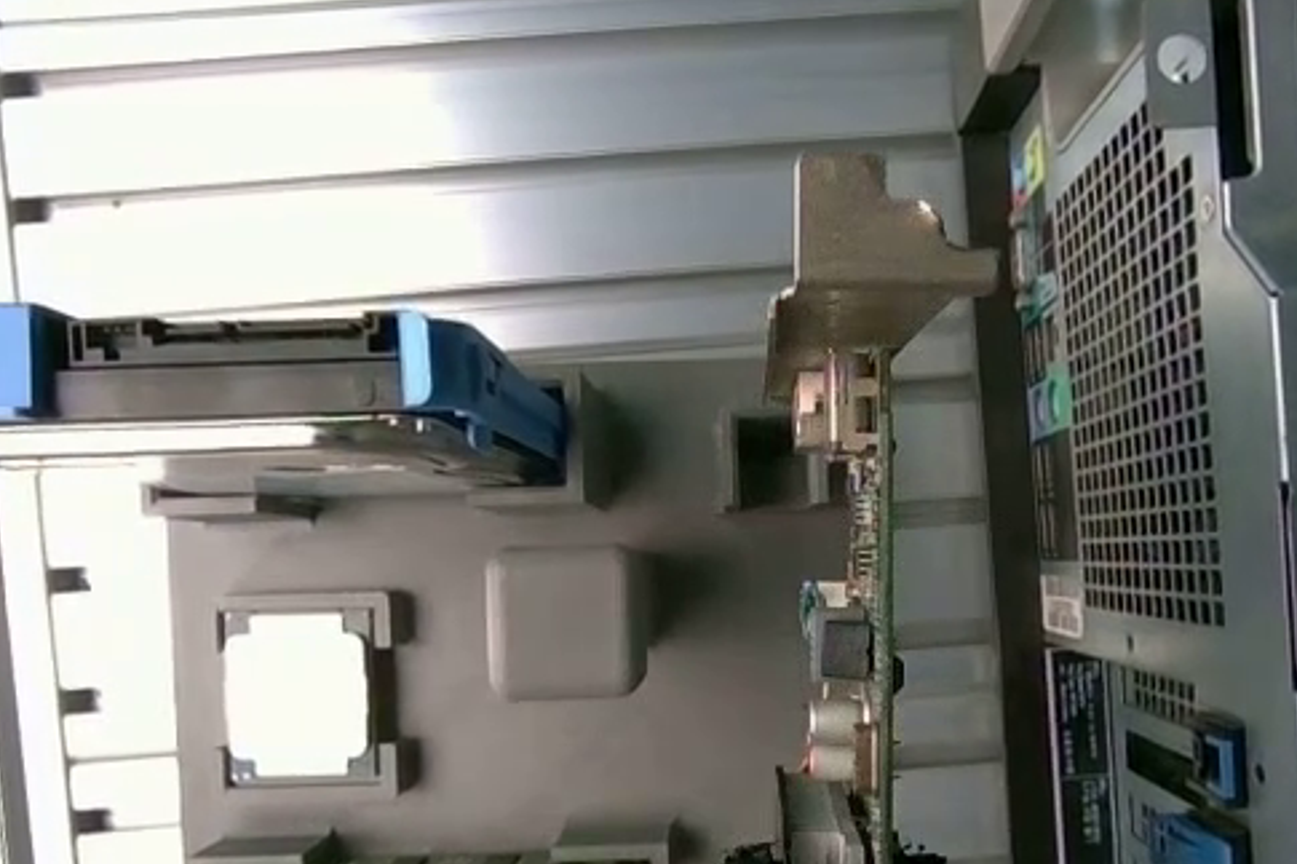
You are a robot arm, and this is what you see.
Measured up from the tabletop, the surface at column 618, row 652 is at 14cm.
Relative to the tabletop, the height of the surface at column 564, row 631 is 14cm.
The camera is 33cm above the tabletop.
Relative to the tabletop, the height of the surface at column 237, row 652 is 2cm.
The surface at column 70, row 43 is 0cm above the tabletop.
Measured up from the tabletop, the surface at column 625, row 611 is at 14cm.
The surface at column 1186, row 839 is 12cm above the tabletop.
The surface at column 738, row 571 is 0cm above the tabletop.
